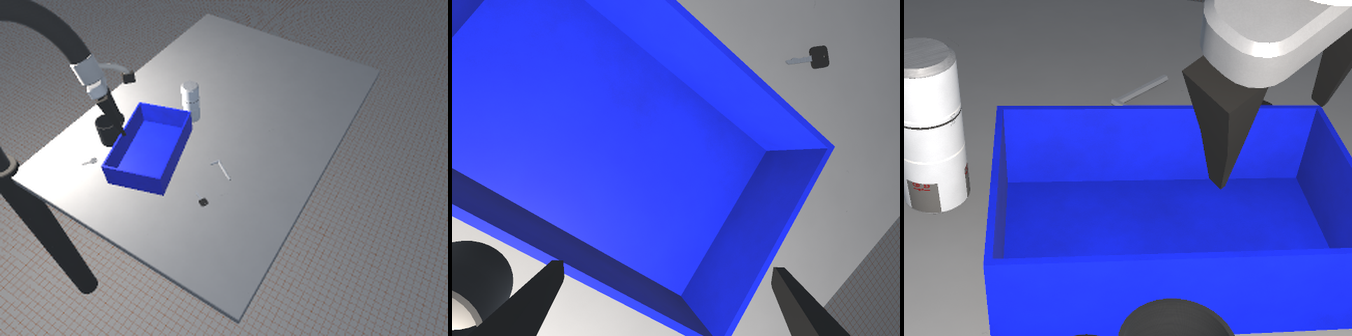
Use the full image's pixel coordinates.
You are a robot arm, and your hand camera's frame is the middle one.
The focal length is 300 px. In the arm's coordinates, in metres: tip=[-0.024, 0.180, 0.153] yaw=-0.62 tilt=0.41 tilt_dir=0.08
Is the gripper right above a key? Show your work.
Key: at (814, 57)
Where the gripper would land: (618, 213)
Offset right in the image: about 0.197 m
Offset up in the image: about 0.160 m
Image right, in the arm's axes = (cos(yaw), sin(yaw)) = (cos(-0.62), sin(-0.62)) = (0.814, -0.581)
Image up, in the arm's axes = (-sin(yaw), cos(yaw)) = (0.581, 0.814)
Move = offset right * image right + offset up * image up = 0.197 * (0.814, -0.581) + 0.160 * (0.581, 0.814) = (0.253, 0.016) m
Goal = tip + move = (-0.024, 0.180) + (0.253, 0.016) = (0.229, 0.196) m
Distance to move = sqrt(0.253^2 + 0.016^2) = 0.254 m
Lined up (within 0.02 m)? 0.254 >= 0.02, so no
